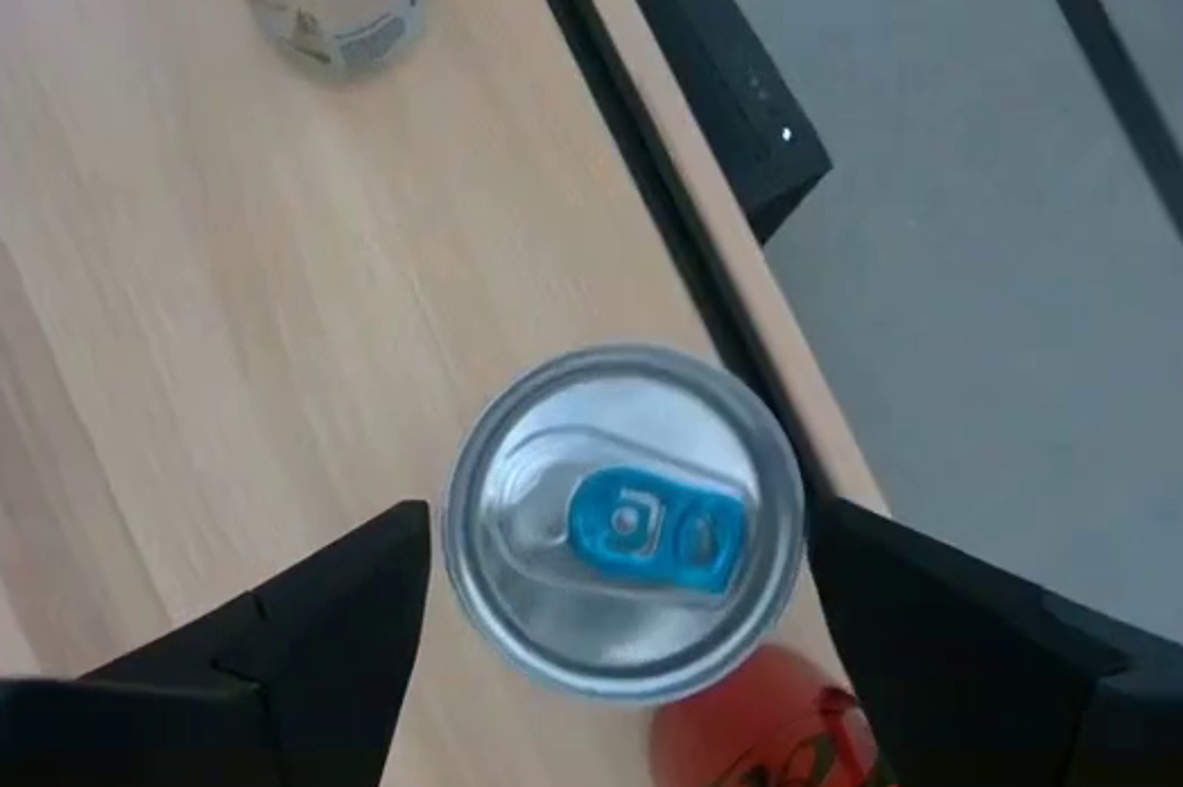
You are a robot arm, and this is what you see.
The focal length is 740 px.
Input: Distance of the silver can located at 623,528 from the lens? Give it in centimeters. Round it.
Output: 11 cm, roughly.
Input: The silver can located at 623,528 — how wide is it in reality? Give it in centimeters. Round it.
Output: It's about 5 cm across.
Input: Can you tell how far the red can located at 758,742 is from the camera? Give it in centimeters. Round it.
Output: I'd estimate 17 cm.
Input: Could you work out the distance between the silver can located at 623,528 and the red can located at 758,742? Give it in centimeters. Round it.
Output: Around 9 cm.
